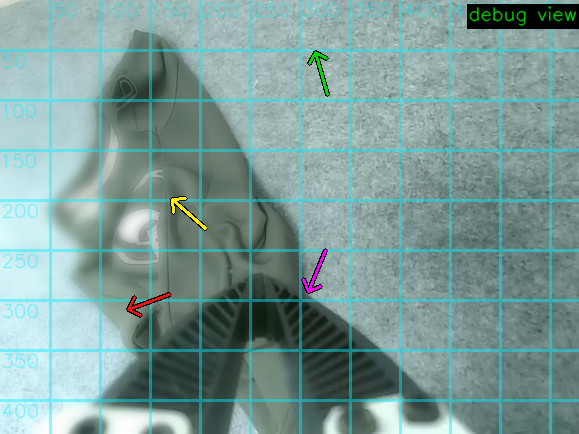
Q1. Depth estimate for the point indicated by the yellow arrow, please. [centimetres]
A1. Approximately 33.7 centimeters.

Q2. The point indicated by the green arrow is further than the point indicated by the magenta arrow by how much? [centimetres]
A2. The point indicated by the green arrow is 5.4 centimeters farther back.

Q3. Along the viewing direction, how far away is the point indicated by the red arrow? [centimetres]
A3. About 31.9 centimeters.

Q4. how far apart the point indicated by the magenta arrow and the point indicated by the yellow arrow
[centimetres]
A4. I'd say 13.6 centimeters.

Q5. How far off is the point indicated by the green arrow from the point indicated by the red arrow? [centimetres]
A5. 26.4 centimeters

